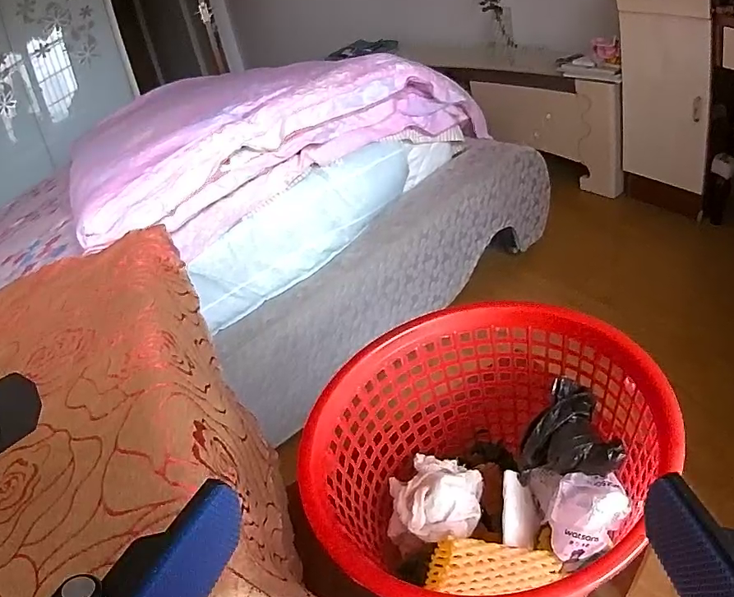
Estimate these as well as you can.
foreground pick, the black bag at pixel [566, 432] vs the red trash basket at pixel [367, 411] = The black bag
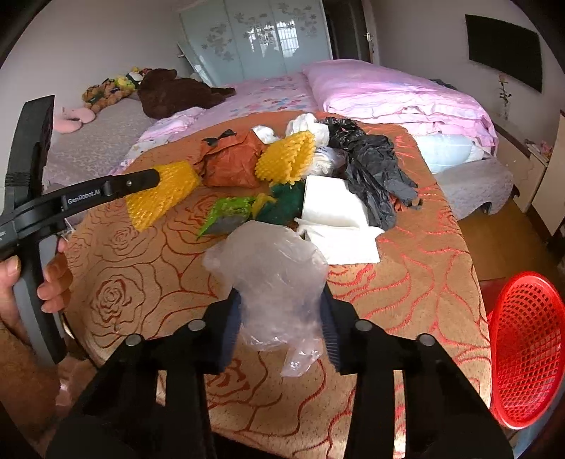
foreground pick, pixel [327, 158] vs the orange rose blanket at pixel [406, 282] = The orange rose blanket at pixel [406, 282]
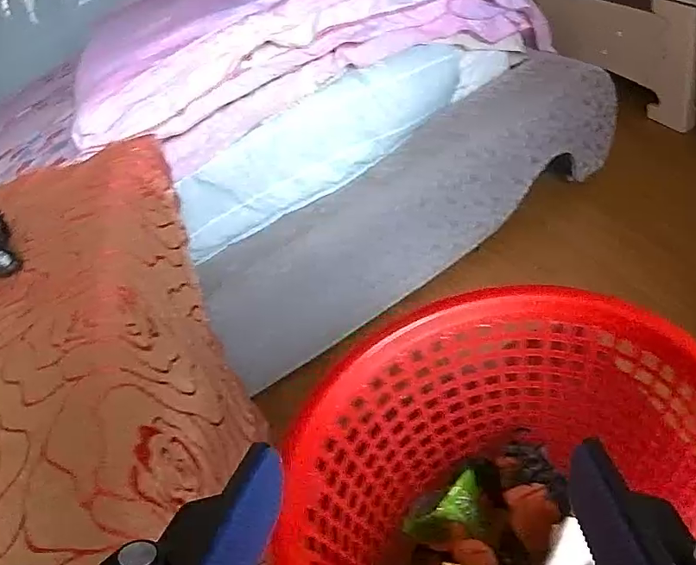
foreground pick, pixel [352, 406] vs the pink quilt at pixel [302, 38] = Pixel [352, 406]
